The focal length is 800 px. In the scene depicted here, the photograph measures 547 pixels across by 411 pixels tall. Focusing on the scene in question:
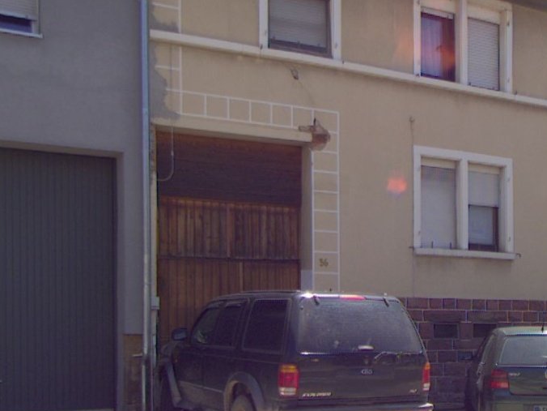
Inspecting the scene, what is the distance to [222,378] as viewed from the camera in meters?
8.35

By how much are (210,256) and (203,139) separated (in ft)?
5.60

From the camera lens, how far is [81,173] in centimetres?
1199

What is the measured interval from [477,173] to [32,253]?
25.5 feet

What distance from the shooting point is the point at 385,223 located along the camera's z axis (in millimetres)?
13381

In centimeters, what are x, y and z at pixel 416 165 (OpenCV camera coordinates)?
(252, -67, 1401)

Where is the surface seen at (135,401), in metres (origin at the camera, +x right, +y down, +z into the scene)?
(-1.93, 2.65, 11.28)

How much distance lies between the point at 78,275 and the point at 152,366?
1725 mm

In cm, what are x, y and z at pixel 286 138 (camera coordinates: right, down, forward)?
(23, -102, 1323)

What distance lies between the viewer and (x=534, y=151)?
48.8 feet

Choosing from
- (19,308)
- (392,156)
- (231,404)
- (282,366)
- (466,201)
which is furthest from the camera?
(466,201)

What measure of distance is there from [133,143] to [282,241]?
9.49ft

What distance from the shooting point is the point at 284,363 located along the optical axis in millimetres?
7338

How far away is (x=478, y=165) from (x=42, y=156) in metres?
7.48

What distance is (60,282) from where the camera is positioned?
38.0ft

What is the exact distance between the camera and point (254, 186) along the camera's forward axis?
12907mm

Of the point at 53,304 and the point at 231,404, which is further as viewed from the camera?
the point at 53,304

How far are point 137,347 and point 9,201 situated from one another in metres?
2.56

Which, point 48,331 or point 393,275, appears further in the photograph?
point 393,275

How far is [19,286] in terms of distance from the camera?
37.3 ft

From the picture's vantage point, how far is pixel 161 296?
1221cm

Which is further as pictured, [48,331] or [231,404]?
[48,331]

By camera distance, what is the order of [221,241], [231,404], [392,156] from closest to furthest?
[231,404], [221,241], [392,156]
